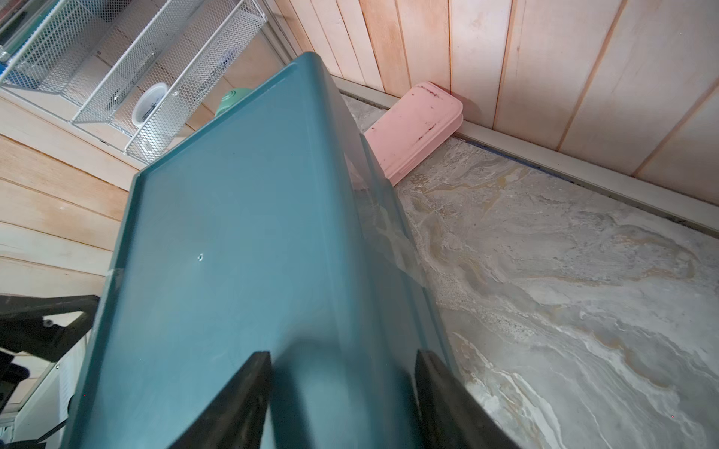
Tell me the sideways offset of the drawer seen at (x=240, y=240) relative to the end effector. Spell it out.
Fifty-four millimetres left
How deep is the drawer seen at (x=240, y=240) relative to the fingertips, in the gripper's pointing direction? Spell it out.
Forty-eight millimetres
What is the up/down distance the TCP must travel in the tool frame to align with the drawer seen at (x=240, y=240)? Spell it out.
Twenty-two millimetres up
